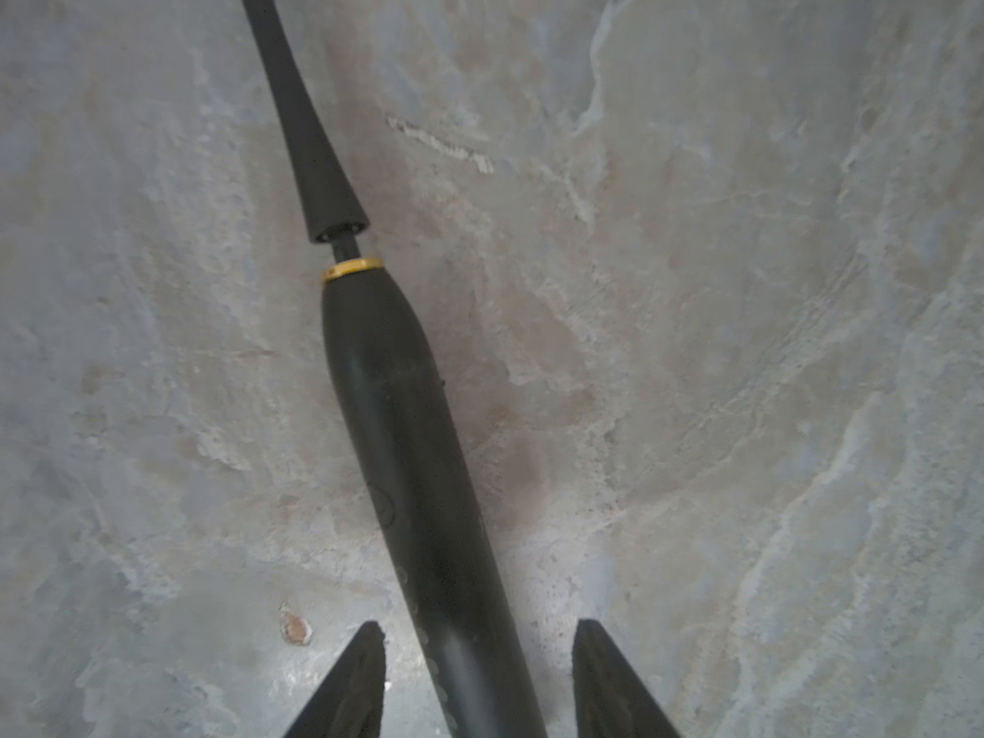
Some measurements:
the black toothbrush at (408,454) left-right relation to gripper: left
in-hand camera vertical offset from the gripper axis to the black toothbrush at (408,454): 3.5 centimetres up
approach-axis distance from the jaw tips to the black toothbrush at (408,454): 1.6 centimetres
